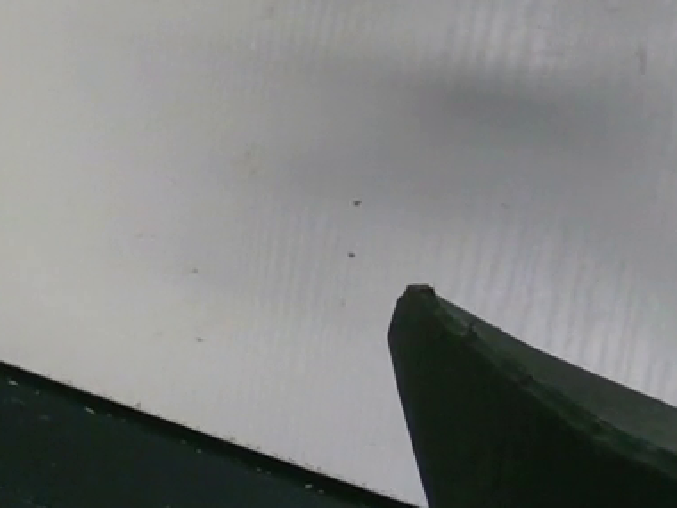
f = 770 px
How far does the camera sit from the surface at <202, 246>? I'd say 30.2 cm.
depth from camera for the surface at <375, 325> Maybe 29.0 cm.
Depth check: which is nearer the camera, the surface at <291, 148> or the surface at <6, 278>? Looks like the surface at <291, 148>.
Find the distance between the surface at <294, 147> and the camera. I'd say 28.0 cm.
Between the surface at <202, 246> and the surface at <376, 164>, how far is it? Roughly 7.8 cm in a straight line.
